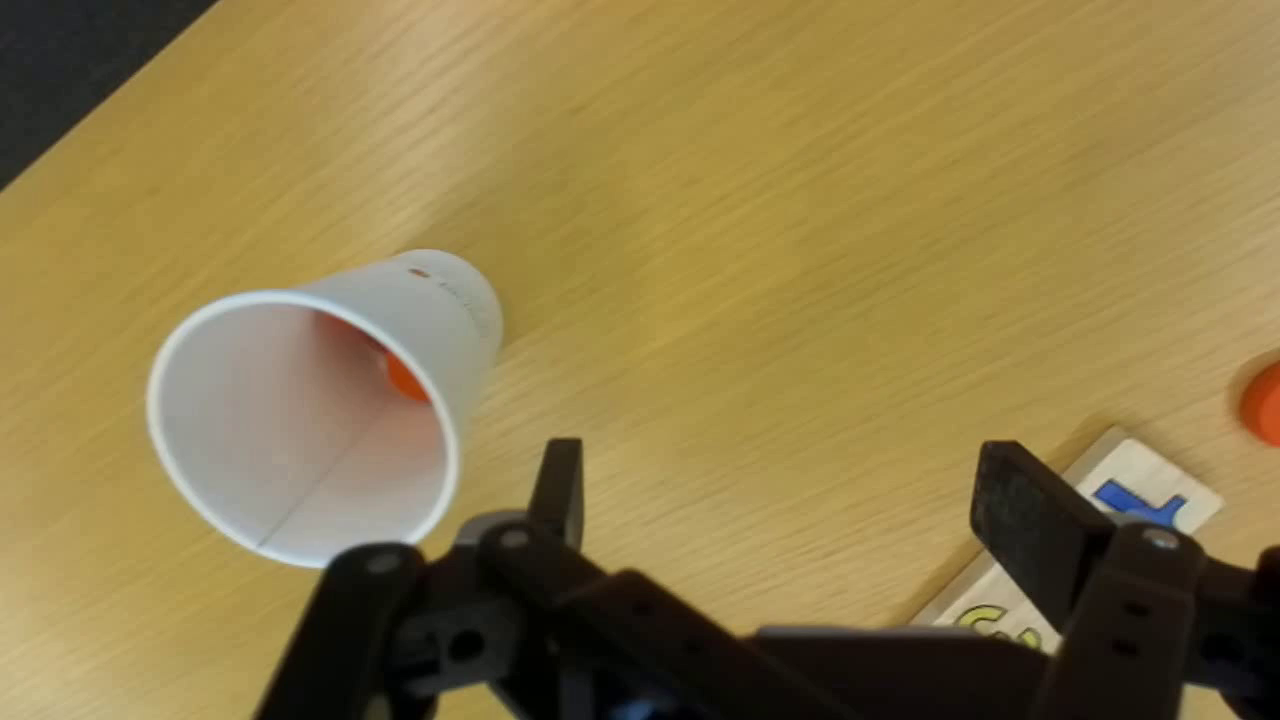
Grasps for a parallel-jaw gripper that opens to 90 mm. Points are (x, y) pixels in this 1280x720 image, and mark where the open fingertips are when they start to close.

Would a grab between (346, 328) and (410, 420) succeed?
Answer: No

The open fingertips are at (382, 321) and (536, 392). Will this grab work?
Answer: No

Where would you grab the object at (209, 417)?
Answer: [[286, 247], [461, 488]]

